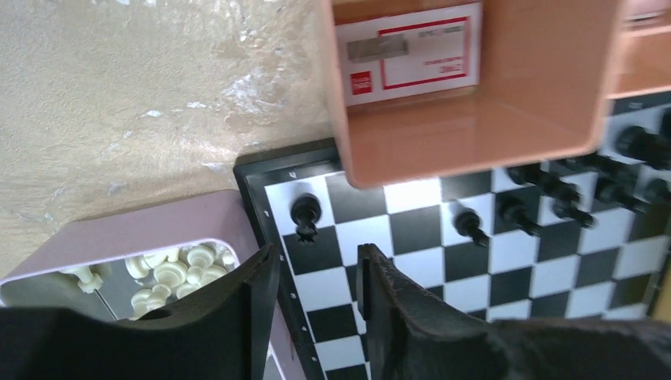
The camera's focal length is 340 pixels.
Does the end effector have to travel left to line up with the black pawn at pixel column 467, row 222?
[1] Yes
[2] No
[2] No
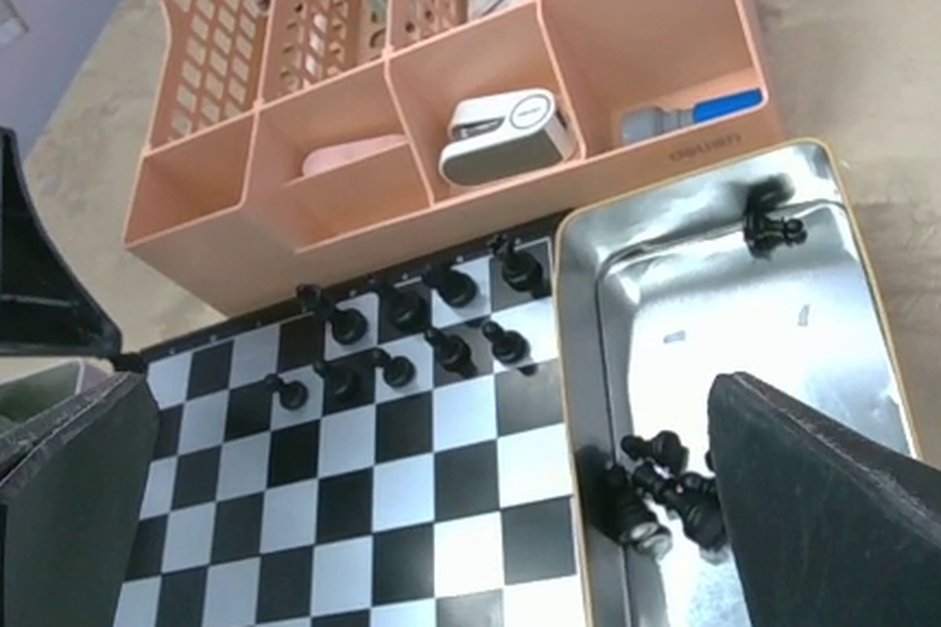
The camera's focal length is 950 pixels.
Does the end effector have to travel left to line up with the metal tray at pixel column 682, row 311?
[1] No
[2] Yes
[1] No
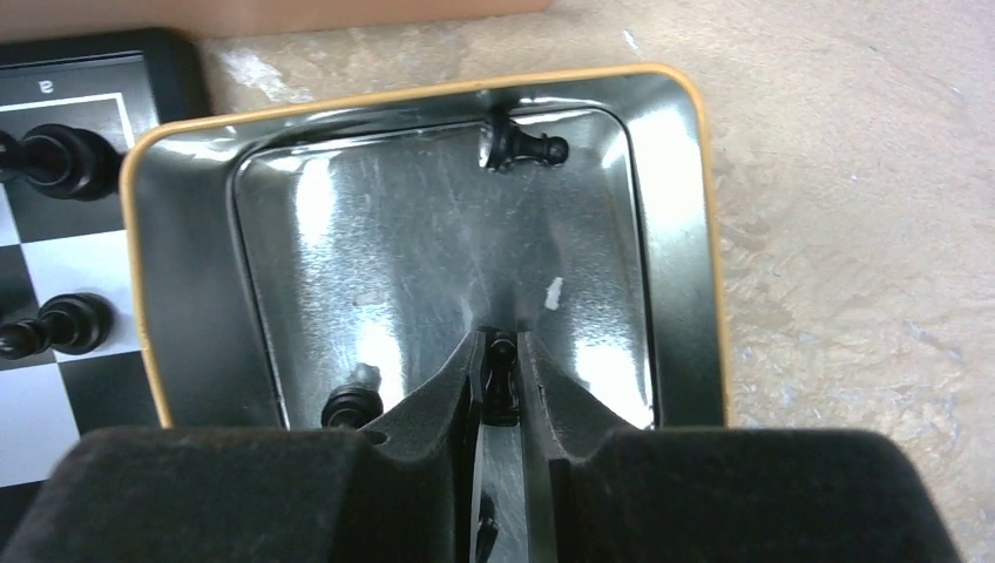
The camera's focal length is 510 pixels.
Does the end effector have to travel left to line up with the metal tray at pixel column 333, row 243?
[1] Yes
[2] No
[1] Yes
